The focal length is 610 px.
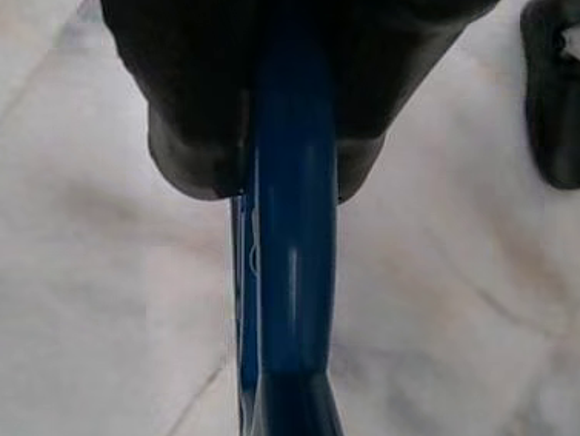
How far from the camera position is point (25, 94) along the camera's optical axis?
23.48 inches

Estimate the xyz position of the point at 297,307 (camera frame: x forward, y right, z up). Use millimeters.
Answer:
(69, 1, -10)

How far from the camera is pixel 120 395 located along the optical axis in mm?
613

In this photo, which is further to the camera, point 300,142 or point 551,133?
point 551,133

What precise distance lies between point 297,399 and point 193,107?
0.117ft

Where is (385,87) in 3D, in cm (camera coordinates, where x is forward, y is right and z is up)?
(7.2, 1.1, 1.5)

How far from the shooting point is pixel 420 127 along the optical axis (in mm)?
625

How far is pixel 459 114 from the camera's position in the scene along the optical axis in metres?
0.63

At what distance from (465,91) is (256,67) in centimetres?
59.7

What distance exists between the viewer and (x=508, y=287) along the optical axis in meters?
0.64

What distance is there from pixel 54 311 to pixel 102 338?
5.5 centimetres

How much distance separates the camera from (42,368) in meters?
0.61

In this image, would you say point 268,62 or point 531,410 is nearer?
point 268,62

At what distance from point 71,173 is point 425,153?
1.161 ft

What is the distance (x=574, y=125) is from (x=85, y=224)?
1.595 ft

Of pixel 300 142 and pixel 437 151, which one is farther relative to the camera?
pixel 437 151

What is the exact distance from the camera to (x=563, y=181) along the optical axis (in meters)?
0.63

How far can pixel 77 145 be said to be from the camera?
1.975 feet

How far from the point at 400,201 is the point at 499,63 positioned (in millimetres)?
167

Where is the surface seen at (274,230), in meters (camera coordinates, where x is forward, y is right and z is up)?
(0.067, -0.002, -0.001)

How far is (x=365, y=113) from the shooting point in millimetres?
75
